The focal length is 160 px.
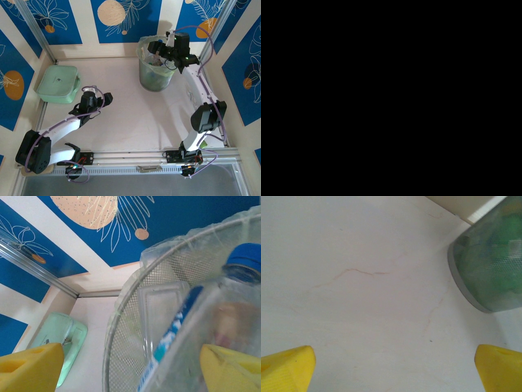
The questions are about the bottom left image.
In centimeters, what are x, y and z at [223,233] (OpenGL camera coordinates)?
(10.2, 6.6, -17.3)

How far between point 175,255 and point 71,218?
335 millimetres

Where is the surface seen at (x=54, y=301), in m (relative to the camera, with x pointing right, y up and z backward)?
(-0.387, -0.039, -0.821)

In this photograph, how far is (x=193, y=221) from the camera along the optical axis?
322 millimetres

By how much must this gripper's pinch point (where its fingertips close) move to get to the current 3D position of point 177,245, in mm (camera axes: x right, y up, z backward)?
(57, 93, -101)

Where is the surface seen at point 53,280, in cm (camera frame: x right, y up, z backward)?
(-38.2, 7.0, -79.6)

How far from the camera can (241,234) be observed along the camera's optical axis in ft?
0.544

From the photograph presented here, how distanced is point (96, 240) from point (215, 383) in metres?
0.459

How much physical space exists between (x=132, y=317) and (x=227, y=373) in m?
0.144

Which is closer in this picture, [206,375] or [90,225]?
[206,375]

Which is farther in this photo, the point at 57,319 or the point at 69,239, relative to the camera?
the point at 57,319

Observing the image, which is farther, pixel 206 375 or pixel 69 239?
pixel 69 239

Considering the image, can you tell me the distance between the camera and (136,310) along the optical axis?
21.1cm

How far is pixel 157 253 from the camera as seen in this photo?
20.4cm

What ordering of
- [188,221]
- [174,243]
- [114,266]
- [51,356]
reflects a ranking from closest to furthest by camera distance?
[51,356] < [174,243] < [188,221] < [114,266]

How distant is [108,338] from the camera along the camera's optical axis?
18.9 cm

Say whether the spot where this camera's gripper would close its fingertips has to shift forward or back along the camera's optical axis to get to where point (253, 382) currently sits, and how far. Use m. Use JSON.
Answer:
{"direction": "back", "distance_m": 0.038}

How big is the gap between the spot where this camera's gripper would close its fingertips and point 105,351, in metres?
0.098

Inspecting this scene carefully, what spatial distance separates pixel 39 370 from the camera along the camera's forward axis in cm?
7.1

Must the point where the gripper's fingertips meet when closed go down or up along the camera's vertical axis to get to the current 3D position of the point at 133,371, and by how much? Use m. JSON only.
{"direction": "down", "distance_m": 0.060}

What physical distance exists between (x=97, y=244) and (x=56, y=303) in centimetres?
49.2

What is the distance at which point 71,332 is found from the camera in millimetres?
598

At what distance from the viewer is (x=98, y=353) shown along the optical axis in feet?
1.858

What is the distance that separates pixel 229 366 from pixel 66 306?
35.12 inches

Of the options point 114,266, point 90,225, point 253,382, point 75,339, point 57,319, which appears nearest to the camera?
point 253,382

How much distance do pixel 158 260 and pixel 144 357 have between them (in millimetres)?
124

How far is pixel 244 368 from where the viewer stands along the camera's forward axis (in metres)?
0.065
